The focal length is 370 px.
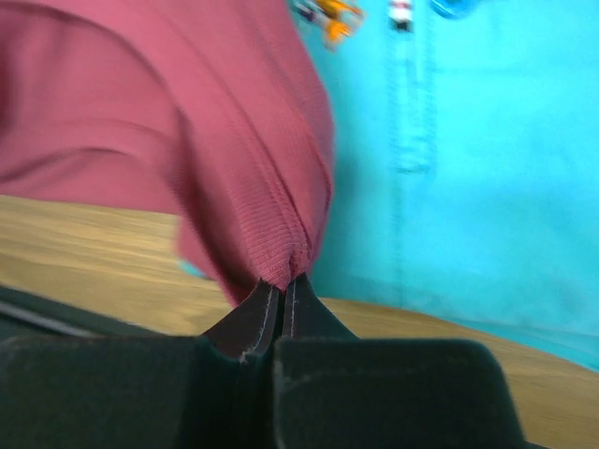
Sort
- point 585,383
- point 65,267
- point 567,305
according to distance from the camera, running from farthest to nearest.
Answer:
point 65,267
point 585,383
point 567,305

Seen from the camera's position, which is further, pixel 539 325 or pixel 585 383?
pixel 585 383

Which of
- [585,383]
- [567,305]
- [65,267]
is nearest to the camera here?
[567,305]

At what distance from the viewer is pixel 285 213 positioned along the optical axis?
131 millimetres

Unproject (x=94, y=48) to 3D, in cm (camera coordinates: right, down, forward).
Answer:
(-11.1, -9.5, 19.4)

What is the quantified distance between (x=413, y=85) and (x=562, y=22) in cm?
5.5

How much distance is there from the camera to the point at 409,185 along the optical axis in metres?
0.153

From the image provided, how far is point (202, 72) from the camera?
5.94 inches

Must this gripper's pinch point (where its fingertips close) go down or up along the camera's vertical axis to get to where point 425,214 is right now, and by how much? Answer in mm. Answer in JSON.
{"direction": "up", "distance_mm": 25}

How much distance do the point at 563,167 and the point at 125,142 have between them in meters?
0.204

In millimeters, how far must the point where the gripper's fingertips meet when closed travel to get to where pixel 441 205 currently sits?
69

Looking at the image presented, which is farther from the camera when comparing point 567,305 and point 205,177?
point 205,177

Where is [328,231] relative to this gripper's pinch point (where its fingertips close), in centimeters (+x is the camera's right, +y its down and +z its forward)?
(1.8, -1.7, 1.8)

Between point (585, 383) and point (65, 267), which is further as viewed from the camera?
point (65, 267)

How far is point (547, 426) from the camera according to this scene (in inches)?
7.22

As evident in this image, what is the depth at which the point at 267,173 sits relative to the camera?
136 millimetres

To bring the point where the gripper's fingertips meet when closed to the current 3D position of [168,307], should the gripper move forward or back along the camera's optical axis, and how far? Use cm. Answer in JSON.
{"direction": "forward", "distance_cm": 8.2}

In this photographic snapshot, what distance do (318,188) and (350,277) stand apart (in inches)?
1.98

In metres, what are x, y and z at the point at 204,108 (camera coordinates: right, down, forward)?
(-0.040, -0.048, 0.150)

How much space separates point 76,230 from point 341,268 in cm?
18.2

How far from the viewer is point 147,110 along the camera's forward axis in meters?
0.192

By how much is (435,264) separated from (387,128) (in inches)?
2.38

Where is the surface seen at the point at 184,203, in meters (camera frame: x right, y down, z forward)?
(-0.057, -0.011, 0.178)

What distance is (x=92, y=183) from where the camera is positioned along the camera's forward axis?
0.722 feet

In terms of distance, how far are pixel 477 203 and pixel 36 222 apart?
27.2 cm

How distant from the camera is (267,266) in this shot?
4.82 inches

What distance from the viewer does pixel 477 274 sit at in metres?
0.149
